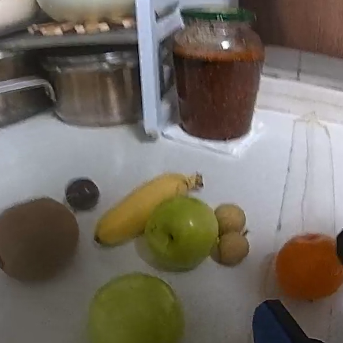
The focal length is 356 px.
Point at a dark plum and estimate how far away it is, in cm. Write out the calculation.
Pixel: (82, 194)
Opposite edges: (64, 194), (100, 194)
Apparent size = 100 − 64 = 36 px
True size ≈ 3.0 cm
Depth = focal length × true size ÷ apparent size = 356 × 3.0 ÷ 36 = 29.7 cm
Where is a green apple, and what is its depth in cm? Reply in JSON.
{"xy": [136, 321], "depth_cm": 16.4}
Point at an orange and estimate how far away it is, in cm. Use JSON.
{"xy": [309, 266], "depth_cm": 18.5}
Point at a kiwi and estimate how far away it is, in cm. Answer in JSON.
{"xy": [33, 238], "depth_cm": 21.6}
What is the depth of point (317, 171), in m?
0.33
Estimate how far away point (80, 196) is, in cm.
29.0
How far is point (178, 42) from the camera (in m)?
0.34
